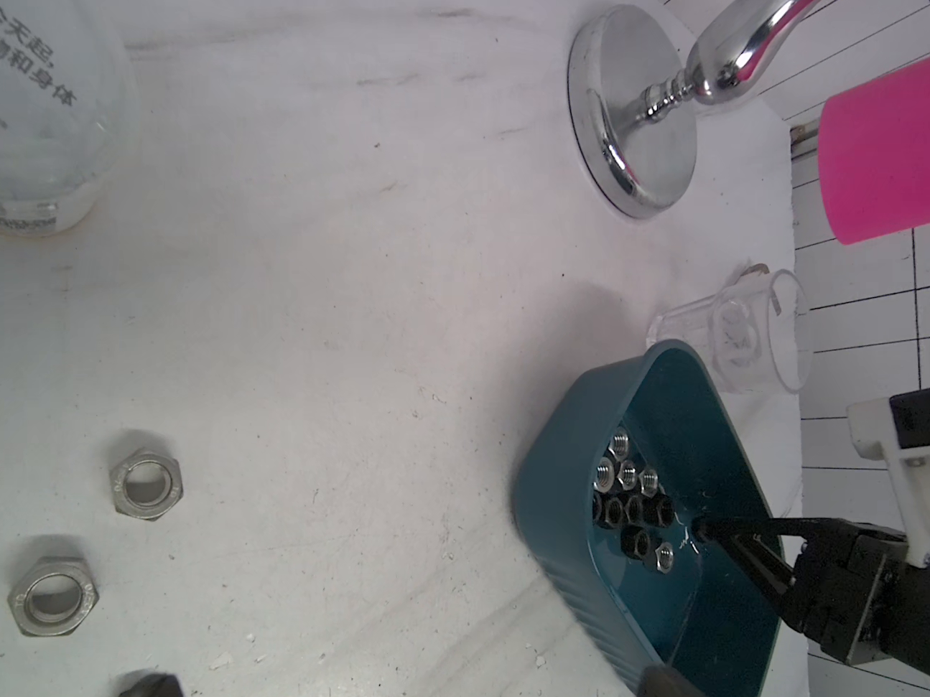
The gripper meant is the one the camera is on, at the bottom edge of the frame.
[request] Along the tool's pointing axis, how far past the tip is the silver nut @ (144,502)?
[reply] 9.3 cm.
[request] Which way, and how far, should the hand shift sideways to be centered on the silver nut @ (144,502)?
[reply] 9.8 cm left.
